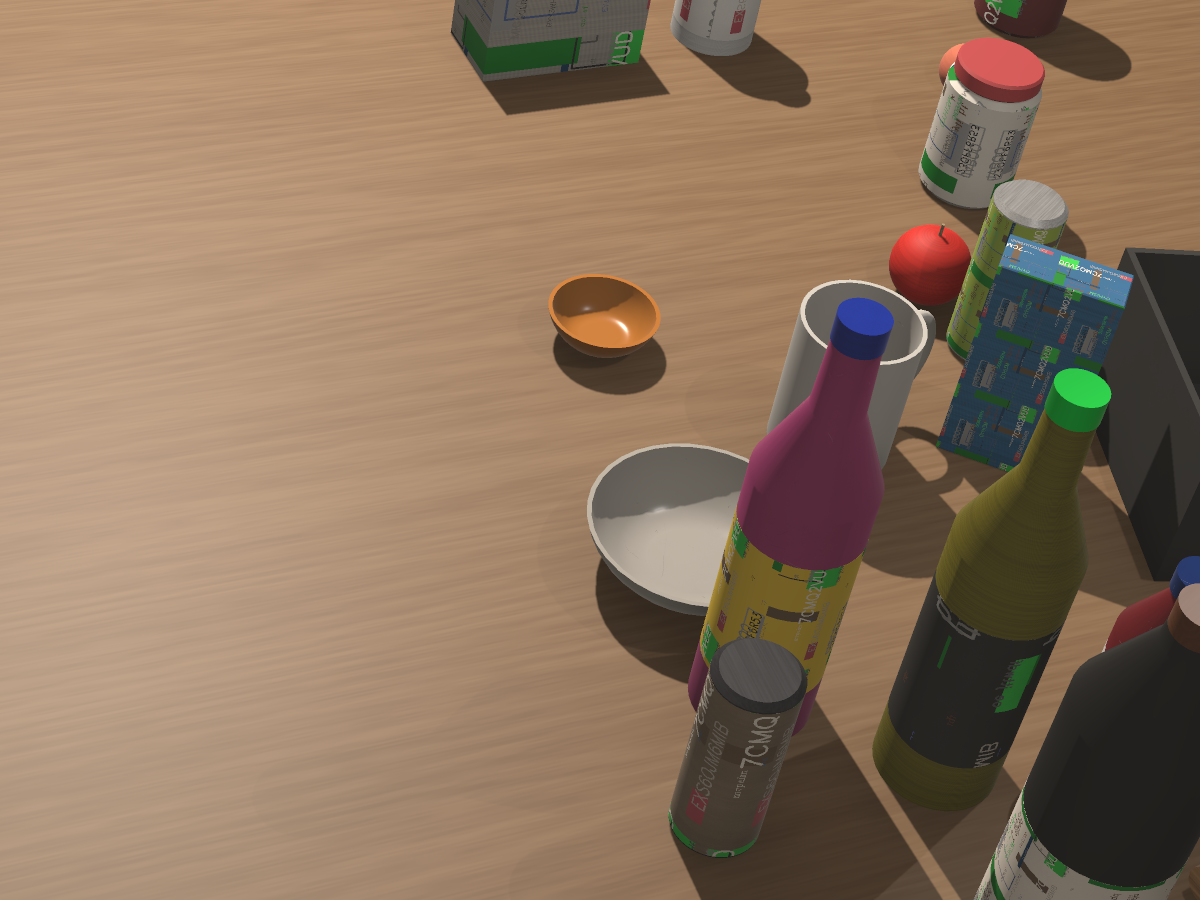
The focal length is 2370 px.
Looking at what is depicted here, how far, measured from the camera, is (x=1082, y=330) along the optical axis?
1.523m

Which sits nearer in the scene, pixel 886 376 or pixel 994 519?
pixel 994 519

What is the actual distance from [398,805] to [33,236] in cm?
53.9

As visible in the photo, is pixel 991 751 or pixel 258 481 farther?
pixel 258 481

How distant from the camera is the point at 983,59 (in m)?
1.774

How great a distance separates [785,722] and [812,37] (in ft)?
2.855

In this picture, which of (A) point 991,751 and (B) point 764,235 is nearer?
(A) point 991,751

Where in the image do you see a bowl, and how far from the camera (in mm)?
(603,315), 1661 mm

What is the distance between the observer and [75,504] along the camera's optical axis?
1456 millimetres

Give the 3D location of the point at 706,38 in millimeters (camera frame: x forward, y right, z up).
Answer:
(1921, 86, 334)

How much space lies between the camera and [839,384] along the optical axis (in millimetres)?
1241

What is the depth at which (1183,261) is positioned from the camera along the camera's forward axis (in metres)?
1.629

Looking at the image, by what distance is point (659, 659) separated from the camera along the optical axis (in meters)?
1.439

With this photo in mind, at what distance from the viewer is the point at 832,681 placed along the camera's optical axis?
1.449 m

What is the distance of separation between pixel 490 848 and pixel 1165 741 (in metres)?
0.395

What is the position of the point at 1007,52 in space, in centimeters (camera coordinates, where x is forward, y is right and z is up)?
(178.6, 30.7, 30.0)

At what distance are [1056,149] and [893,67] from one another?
154mm

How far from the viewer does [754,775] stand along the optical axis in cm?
128.3
